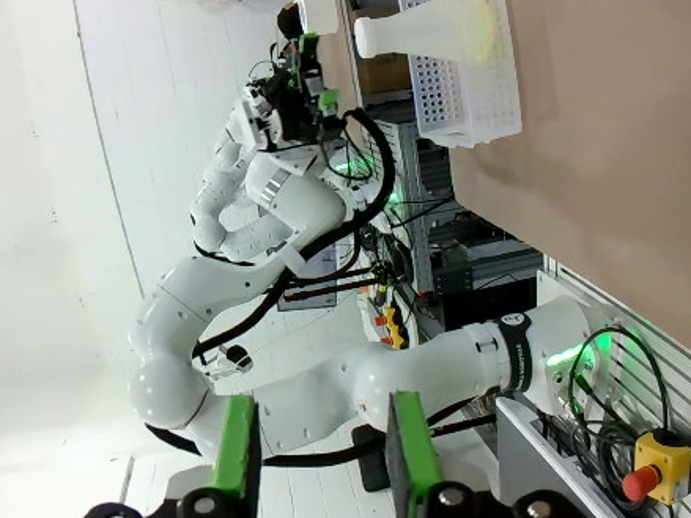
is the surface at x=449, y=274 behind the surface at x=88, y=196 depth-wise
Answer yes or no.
no
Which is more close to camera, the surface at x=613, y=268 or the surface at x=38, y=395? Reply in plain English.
The surface at x=613, y=268 sits closer.
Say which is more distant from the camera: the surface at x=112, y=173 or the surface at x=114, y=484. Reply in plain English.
It would be the surface at x=112, y=173.
